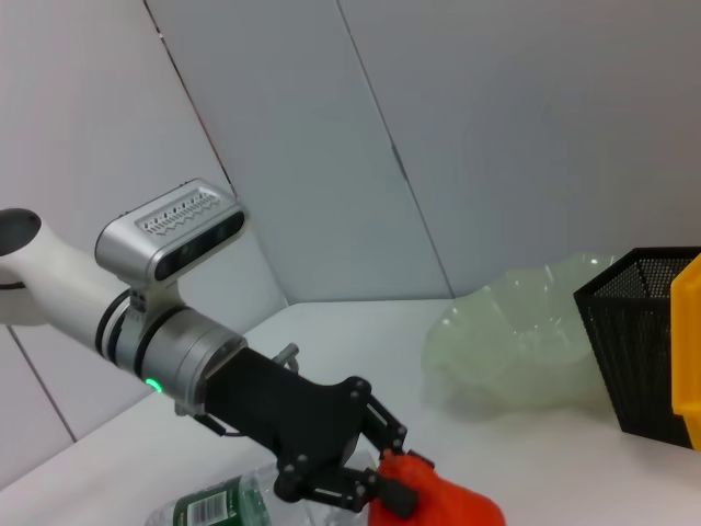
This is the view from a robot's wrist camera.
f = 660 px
So how far away from us is the point at <33, 111> in this picture, in mm? A rough figure will do.
928 mm.
What is the true 3D distance from the point at <26, 199> to the point at <366, 115>, in mm? A rough figure will do.
481 mm.
Tell me how far it is between the point at <425, 455> and the point at <341, 119>. Use mm. A rough figure will do.
476 mm.
The point at <366, 115> nearer to the lens than the point at <425, 455>?
No.
how far is the point at <458, 259> from the point at <640, 340> in real life
Use mm. A rough figure will do.
424 mm.
Please tell me whether the point at <458, 259> or the point at <640, 340> is farther from the camera.
The point at <458, 259>.
